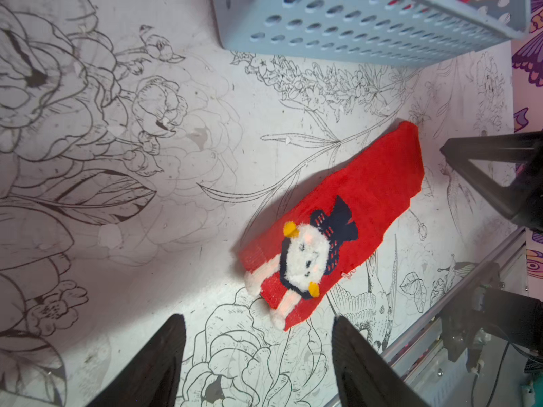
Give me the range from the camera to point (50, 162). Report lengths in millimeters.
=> The camera is 102 millimeters from point (50, 162).
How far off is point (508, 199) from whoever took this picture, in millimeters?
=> 200 millimeters, roughly.
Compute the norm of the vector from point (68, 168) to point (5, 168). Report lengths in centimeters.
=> Approximately 2.1 centimeters.
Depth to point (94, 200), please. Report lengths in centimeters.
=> Around 11.1 centimeters.
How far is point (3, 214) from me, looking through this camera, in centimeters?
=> I'd estimate 9.3 centimeters.
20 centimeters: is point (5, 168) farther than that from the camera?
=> No
